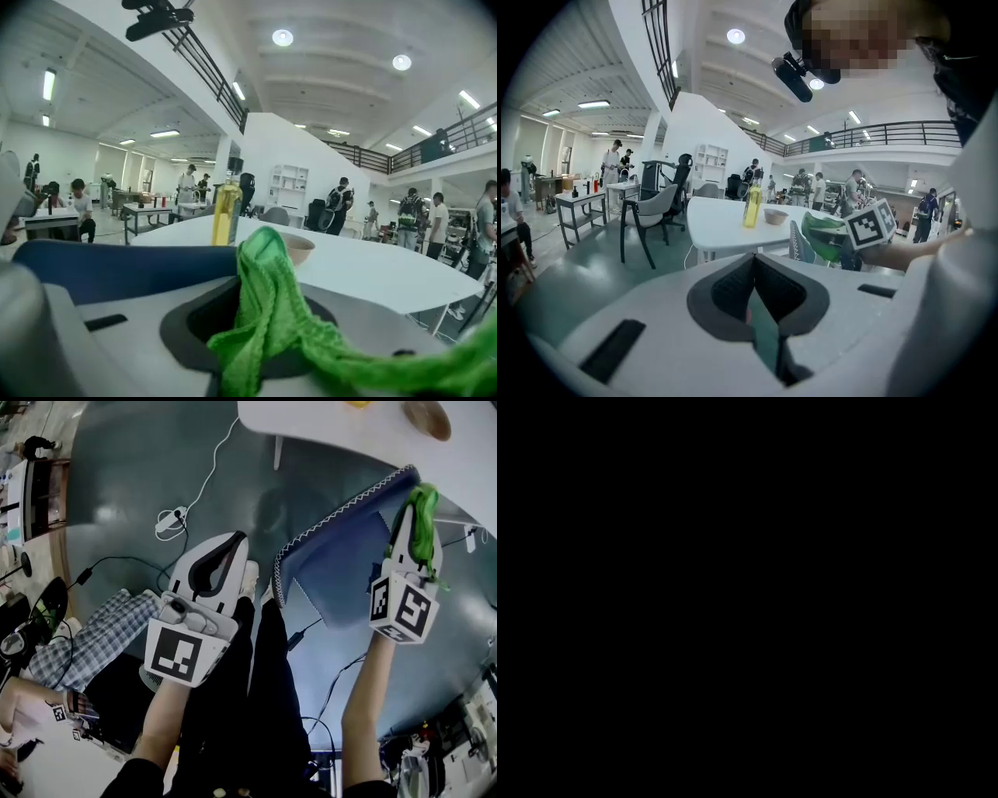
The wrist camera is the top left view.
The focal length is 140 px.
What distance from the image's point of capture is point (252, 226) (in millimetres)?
612

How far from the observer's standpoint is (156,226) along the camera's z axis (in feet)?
6.559

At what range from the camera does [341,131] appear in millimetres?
6261

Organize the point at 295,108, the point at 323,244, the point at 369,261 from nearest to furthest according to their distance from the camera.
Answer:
1. the point at 369,261
2. the point at 323,244
3. the point at 295,108

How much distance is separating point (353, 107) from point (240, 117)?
5080 millimetres

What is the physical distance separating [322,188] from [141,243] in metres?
3.820

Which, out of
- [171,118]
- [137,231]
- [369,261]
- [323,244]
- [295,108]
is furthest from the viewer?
[295,108]

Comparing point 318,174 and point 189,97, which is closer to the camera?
point 189,97

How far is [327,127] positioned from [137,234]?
8.923 m

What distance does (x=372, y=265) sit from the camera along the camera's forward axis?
0.984ft

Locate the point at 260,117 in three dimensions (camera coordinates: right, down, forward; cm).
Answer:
(36.6, -249.3, 391.9)

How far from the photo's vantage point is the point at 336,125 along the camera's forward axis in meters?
6.157

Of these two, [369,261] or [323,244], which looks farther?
[323,244]

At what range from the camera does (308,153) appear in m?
3.479

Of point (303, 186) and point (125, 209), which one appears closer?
point (125, 209)

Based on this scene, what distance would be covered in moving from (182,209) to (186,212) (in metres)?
0.098

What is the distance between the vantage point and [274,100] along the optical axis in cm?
580.1

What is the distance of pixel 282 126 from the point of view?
3.706 meters

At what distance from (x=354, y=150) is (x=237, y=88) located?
5.282 metres

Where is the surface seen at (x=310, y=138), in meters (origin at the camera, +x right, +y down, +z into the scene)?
(1.720, -1.697, 3.500)

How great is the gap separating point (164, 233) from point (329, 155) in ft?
13.468

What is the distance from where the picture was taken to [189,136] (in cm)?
399.2

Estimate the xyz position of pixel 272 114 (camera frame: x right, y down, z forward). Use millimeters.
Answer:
(714, -2542, 3815)
